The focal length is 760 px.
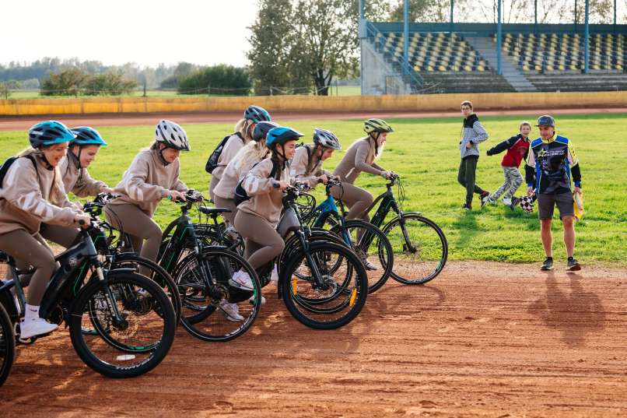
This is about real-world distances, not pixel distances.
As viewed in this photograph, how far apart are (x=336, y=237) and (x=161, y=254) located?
5.90 feet

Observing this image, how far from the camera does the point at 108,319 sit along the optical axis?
6008 mm

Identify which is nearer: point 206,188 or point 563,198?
point 563,198

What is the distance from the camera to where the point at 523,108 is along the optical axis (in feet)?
135

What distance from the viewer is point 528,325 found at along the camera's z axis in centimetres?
707

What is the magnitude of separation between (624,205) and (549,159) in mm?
5609

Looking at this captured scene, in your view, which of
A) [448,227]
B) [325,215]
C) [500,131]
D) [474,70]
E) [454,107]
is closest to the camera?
[325,215]

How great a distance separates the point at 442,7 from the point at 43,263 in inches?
2676

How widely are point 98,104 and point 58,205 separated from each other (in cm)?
3667

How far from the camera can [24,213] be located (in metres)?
6.01

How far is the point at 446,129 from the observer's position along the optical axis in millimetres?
29125

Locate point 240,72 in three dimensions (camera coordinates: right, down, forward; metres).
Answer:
(-5.40, -10.10, 56.22)

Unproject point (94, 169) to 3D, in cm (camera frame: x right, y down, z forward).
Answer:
(-555, -101, 1920)

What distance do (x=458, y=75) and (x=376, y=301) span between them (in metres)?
42.3

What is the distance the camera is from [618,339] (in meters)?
6.62

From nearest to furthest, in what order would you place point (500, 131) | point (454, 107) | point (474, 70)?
1. point (500, 131)
2. point (454, 107)
3. point (474, 70)

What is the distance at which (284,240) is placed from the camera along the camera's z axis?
24.3 feet

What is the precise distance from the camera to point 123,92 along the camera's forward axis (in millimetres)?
49344

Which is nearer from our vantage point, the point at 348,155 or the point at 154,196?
the point at 154,196

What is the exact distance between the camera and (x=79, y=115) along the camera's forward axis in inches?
1565

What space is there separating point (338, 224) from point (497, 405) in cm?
341

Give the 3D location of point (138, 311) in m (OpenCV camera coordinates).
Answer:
(-1.38, 0.81, 5.98)

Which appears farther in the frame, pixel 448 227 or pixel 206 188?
pixel 206 188
